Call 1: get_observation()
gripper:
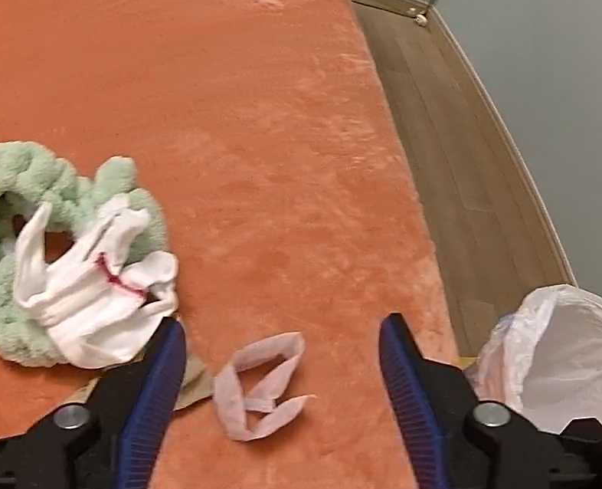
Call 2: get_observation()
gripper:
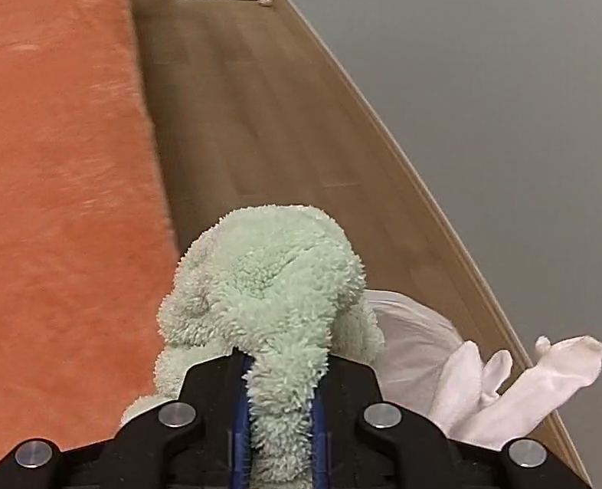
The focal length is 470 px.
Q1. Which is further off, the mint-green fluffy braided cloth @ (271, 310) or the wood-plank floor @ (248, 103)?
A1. wood-plank floor

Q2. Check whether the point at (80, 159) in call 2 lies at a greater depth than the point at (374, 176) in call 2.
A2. No.

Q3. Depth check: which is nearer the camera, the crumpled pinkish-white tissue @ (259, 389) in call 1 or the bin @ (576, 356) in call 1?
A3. crumpled pinkish-white tissue

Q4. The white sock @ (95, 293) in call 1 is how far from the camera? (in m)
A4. 0.266

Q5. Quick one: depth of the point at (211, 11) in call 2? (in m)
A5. 1.723

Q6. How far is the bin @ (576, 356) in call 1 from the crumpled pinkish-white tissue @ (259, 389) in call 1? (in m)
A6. 0.401

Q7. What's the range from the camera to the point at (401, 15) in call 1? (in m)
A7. 1.903

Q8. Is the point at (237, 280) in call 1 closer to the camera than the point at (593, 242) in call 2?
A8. Yes.

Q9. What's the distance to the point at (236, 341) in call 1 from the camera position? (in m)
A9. 0.341

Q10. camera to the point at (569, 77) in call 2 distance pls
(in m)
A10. 0.805

